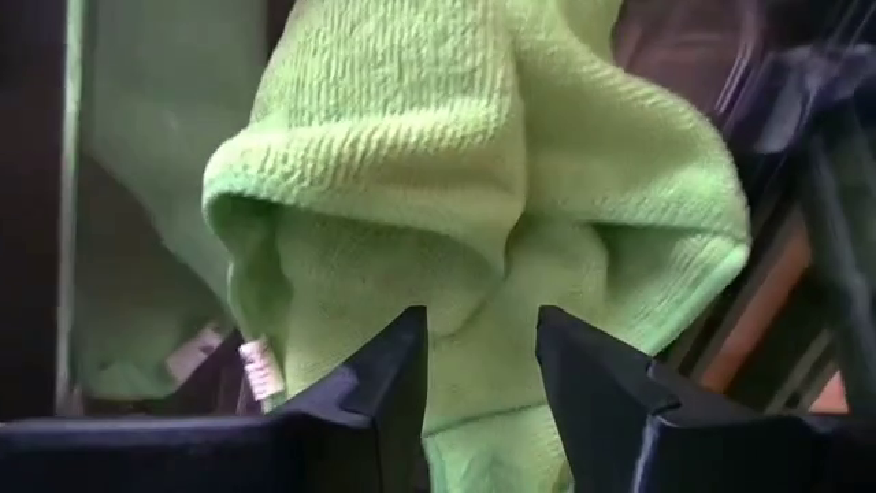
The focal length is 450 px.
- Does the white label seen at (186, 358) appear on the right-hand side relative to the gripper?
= No
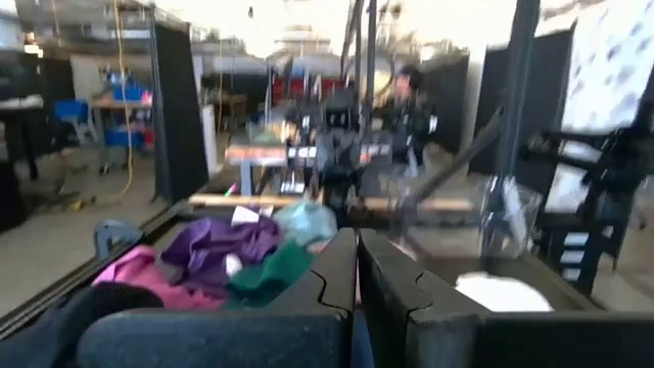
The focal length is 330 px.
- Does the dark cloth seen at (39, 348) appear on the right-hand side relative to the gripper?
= No
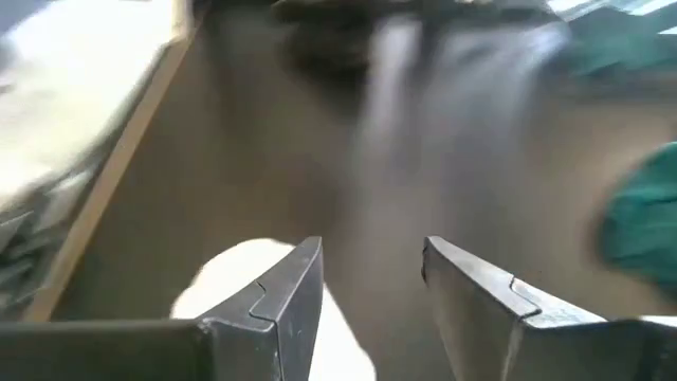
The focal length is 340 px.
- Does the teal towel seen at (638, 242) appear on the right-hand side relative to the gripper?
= Yes
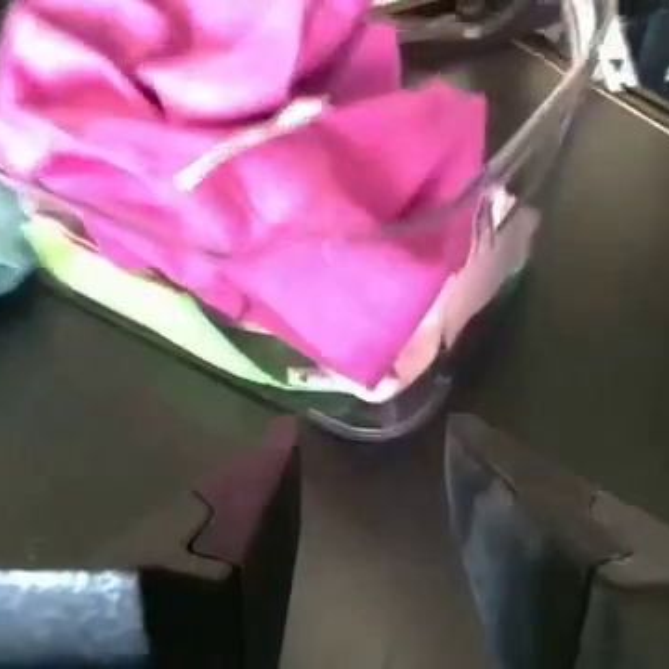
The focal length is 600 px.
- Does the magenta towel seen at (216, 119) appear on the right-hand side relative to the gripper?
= No
